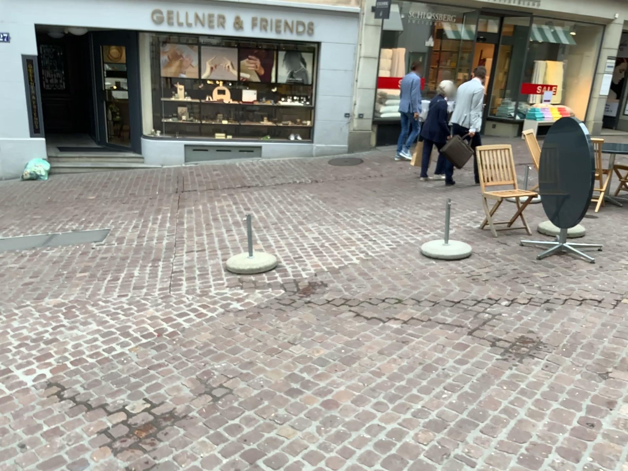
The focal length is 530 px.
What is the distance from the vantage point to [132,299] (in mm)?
4098

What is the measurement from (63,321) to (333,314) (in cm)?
191

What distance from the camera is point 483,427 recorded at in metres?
2.41

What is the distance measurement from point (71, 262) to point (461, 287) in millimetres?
3557

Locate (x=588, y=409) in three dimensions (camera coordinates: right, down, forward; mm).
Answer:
(1339, 832, 2521)

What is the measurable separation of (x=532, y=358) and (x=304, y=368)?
1306mm

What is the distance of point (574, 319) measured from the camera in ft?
11.6

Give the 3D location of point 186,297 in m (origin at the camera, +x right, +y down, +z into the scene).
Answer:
(-0.96, 0.48, 4.12)

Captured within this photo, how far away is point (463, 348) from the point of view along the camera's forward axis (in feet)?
10.3

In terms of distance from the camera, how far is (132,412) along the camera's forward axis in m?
2.61

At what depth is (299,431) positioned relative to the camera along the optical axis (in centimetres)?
239

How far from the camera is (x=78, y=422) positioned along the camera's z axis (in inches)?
100

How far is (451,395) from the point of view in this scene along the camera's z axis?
8.76 ft

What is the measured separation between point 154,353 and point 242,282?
1303 mm

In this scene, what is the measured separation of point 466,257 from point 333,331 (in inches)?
76.1

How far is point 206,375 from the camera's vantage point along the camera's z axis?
2939 millimetres

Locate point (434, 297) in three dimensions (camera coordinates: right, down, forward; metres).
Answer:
(0.95, 0.46, 3.98)

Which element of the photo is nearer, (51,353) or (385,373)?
(385,373)

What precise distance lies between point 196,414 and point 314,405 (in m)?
0.58
